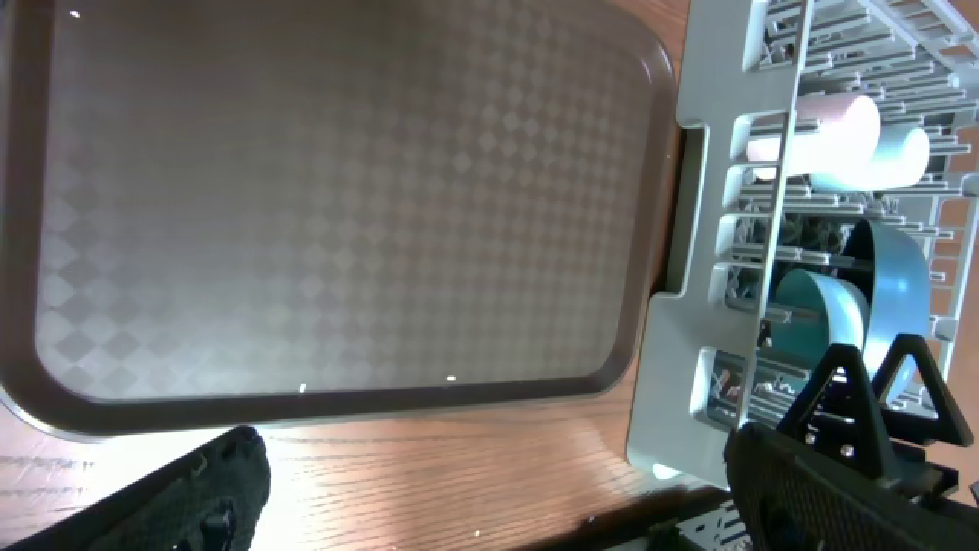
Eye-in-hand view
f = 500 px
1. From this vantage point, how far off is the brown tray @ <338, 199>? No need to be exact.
29 cm.
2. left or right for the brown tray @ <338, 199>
Left.
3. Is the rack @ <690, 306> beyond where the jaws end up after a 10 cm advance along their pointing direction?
Yes.
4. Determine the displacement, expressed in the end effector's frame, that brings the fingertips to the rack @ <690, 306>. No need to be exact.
Right: 16 cm; down: 13 cm; forward: 29 cm.
